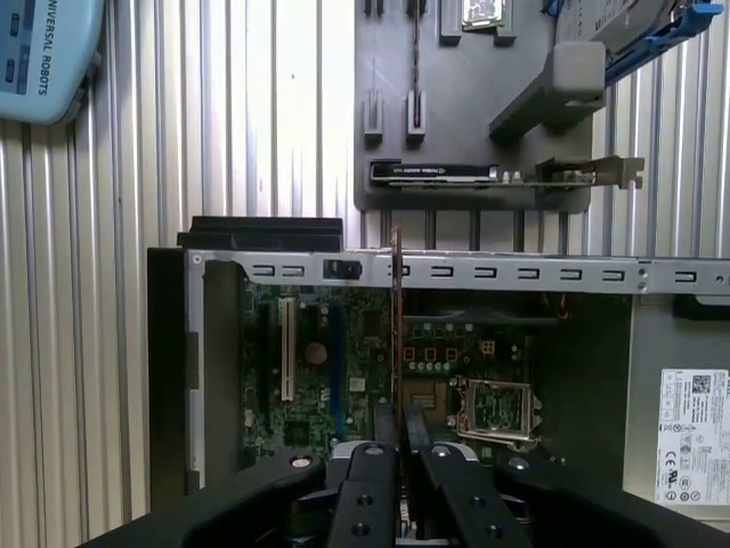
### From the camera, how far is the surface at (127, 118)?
39.0 centimeters

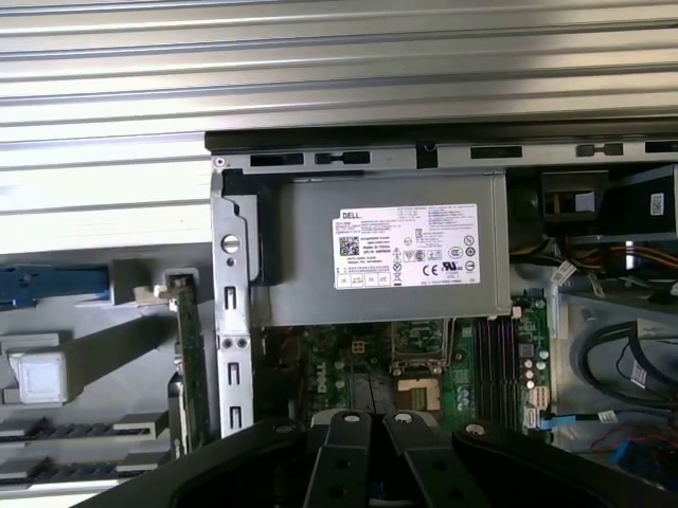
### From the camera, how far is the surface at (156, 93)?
37.6 centimeters

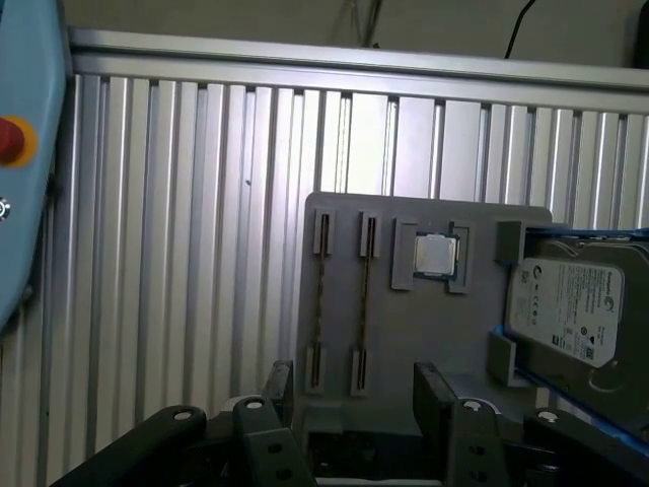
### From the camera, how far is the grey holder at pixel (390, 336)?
33.1 centimeters

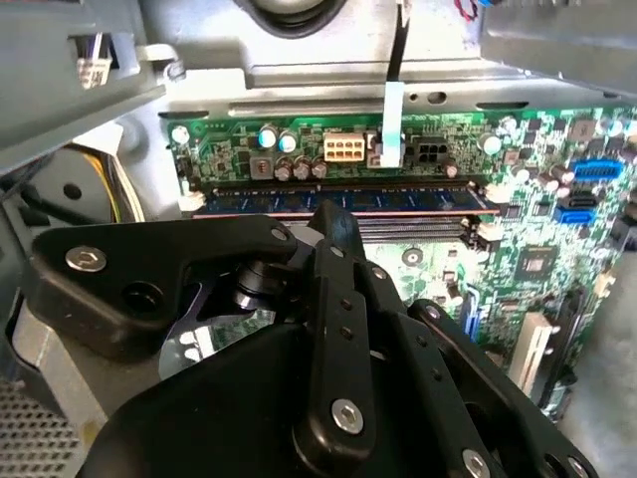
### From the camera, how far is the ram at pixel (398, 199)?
18.2 centimeters

